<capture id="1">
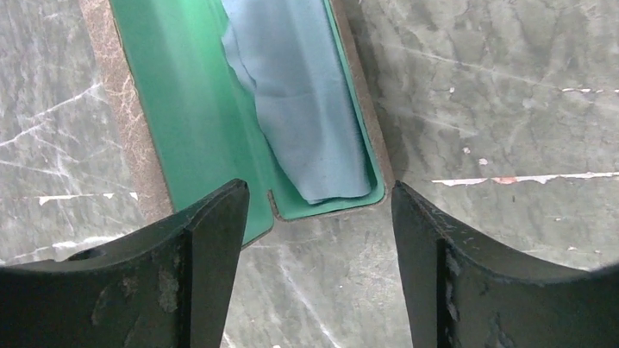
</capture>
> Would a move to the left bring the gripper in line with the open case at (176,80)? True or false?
true
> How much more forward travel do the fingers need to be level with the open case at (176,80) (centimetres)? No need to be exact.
4 centimetres
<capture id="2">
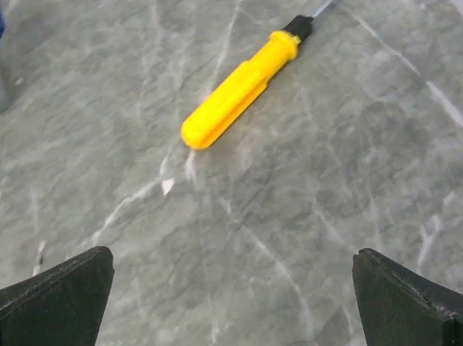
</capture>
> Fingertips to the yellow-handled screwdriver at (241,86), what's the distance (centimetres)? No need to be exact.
12 centimetres
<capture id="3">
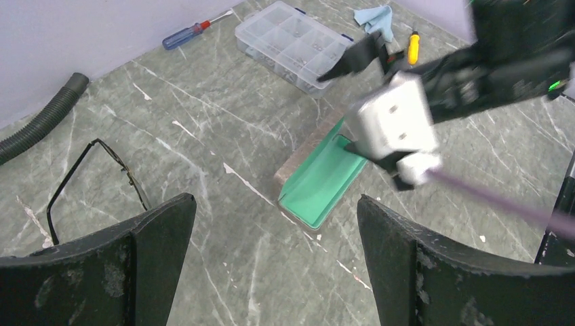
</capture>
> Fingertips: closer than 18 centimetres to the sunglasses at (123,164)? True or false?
false
